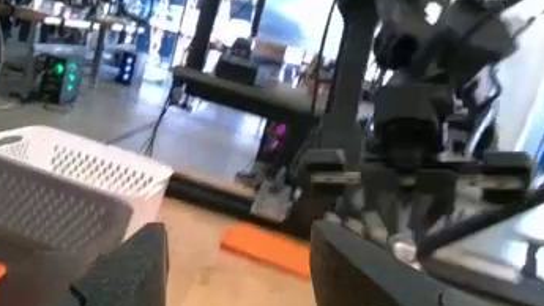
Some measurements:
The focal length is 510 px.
Please report the distance between the lens and the spot at pixel (259, 29). Round it. Reply in plain English.
Maybe 113 centimetres.
How far away does the spot at pixel (440, 298) sit from the point where this was shot? Round it. Reply in plain English.
The depth is 7 centimetres.
Identify the one closer to the camera: the spot at pixel (492, 62) or the spot at pixel (278, 13). Reply in plain English.
It looks like the spot at pixel (492, 62) is nearer.
The spot at pixel (390, 33) or the spot at pixel (360, 246), farther from camera? Reply in plain English.
That would be the spot at pixel (390, 33).
If I'm looking through this camera, how far away is the spot at pixel (87, 205)? Round it. Reply in plain English.
Close to 47 centimetres.
what's the real distance the spot at pixel (259, 29) to the spot at pixel (360, 246)
Round it. Reply in plain English.
It comes to 107 centimetres.
